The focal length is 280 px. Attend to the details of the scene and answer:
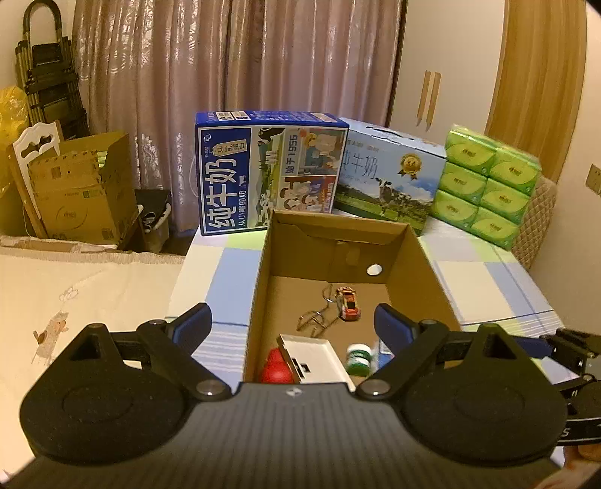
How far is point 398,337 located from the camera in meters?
0.11

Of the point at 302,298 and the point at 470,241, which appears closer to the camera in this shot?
the point at 302,298

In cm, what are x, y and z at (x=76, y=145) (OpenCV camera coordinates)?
(-93.6, -40.0, 88.8)

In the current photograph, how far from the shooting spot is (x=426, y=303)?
1.060ft

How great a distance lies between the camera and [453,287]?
0.48 m

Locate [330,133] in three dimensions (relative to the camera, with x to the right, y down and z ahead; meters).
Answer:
(0.067, -0.190, 0.486)

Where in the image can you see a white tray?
(316, 356)

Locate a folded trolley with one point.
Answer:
(49,79)

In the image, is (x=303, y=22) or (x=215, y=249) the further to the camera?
(x=303, y=22)

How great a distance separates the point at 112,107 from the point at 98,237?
875 mm

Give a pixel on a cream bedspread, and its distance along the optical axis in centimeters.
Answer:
[75, 293], 67.7 centimeters

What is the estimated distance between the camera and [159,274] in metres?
0.80

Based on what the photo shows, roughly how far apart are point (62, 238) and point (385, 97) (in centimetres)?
171.0

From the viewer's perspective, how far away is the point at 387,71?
1240mm

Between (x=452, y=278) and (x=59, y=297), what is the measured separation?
3.579ft

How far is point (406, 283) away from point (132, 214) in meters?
1.15

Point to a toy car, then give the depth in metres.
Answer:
[349,303], 0.408 metres

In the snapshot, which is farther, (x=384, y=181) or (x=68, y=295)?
(x=68, y=295)

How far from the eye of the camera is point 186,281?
17.09 inches

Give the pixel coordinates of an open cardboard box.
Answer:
(331, 245)

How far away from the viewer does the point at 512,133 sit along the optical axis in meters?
0.64

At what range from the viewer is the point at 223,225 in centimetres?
53.1

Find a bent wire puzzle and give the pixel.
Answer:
(316, 318)
